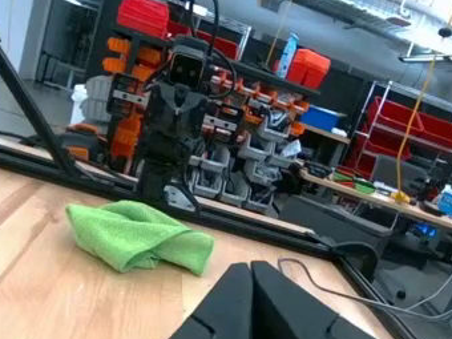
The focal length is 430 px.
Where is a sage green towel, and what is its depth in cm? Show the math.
Position in the image: (128, 234)
Opposite edges: (75, 234), (213, 239)
Size in the image = sqrt((213 - 75)^2 + (239 - 234)^2) = 138 px
True size: about 18.5 cm
Depth = focal length * true size / size in the image = 430 * 18.5 / 138 = 57.6 cm
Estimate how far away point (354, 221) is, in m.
2.16
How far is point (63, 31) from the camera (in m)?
4.94
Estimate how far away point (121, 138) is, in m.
2.65
